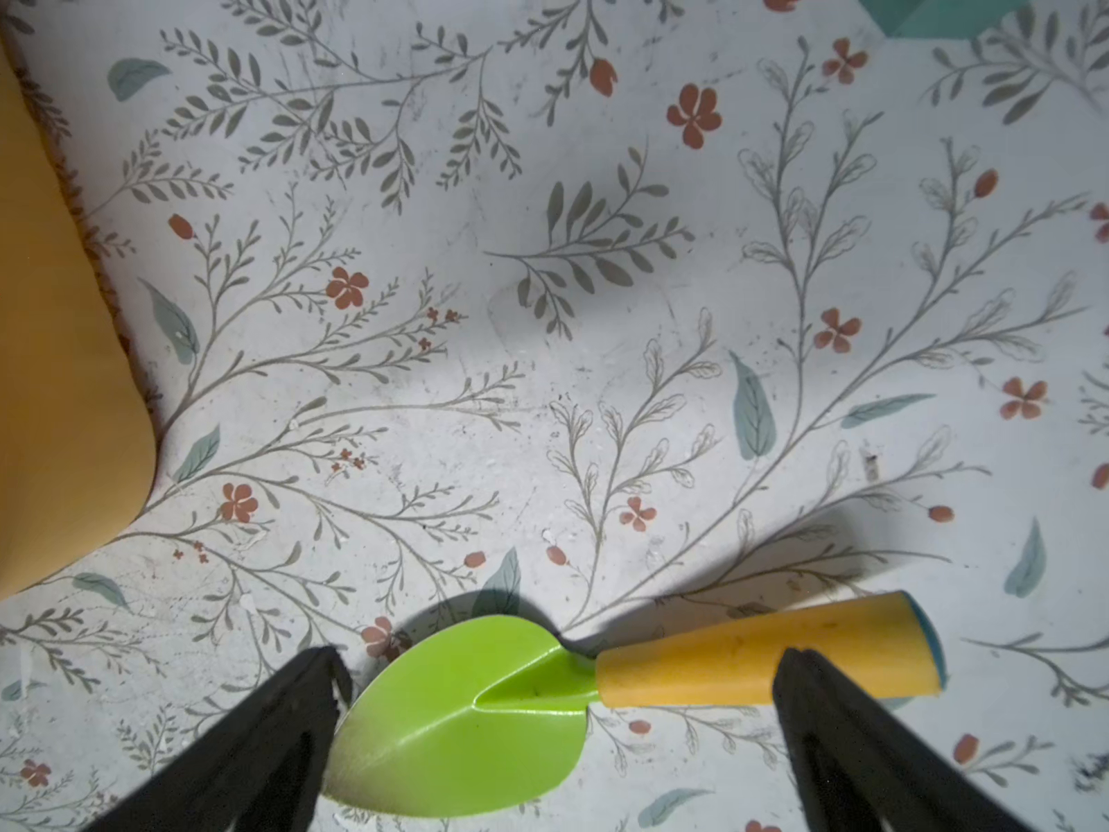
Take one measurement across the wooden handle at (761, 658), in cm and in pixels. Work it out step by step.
True size: about 10.3 cm
Edges: (597, 674), (938, 641)
Size in pixels = sqrt((938 - 597)^2 + (674 - 641)^2) = 343 px
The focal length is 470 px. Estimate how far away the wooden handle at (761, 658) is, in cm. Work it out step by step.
Depth = focal length * true size / size in pixels = 470 * 10.3 / 343 = 14.1 cm
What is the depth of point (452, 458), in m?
0.18
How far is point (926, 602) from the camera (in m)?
0.17
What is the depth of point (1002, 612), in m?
0.17
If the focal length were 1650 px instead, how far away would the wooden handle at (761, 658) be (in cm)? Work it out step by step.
Depth = focal length * true size / size in pixels = 1650 * 10.3 / 343 = 49.5 cm
